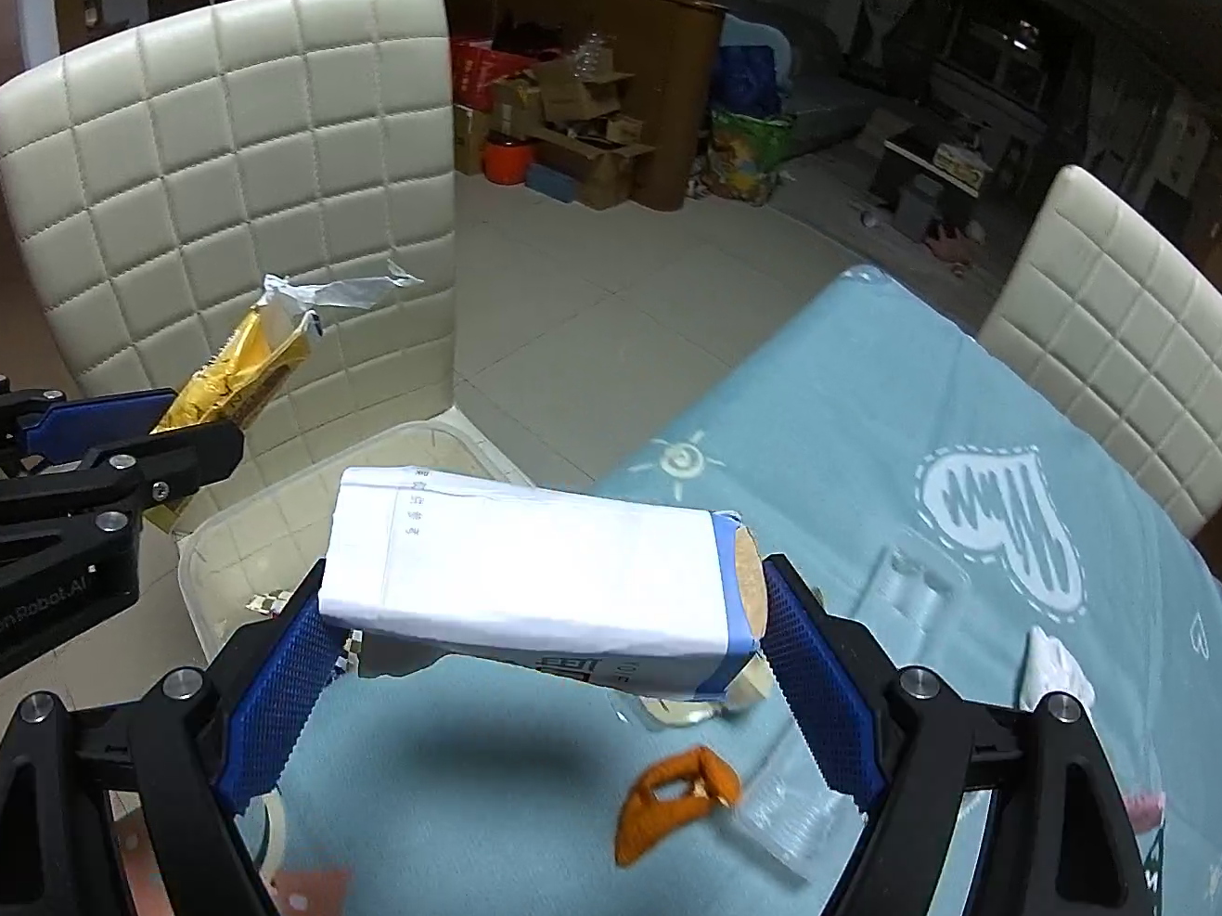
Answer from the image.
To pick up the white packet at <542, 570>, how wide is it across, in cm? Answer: 3.5 cm, roughly.
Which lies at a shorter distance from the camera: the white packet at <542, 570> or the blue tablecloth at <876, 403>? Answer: Closer: the white packet
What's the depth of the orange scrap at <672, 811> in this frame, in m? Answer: 0.161 m or so.
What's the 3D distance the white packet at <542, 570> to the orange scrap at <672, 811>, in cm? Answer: It's about 13.0 cm.
